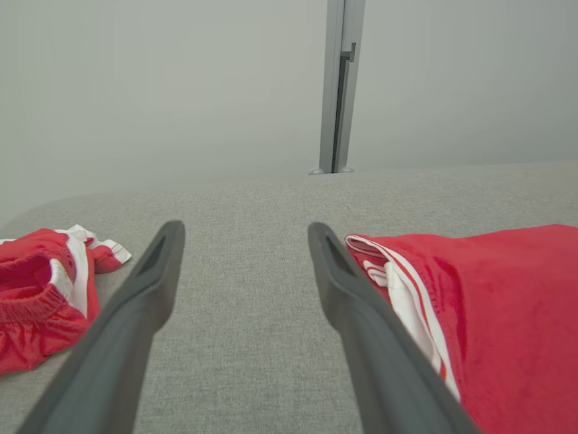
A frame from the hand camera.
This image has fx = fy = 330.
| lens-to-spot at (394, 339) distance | 7.0 cm. |
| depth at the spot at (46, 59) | 55.2 cm. |
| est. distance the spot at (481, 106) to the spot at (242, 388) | 75.9 cm. |
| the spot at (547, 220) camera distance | 33.8 cm. |
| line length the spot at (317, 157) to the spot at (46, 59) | 57.9 cm. |
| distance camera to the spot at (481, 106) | 71.7 cm. |
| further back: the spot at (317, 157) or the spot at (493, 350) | The spot at (317, 157). |
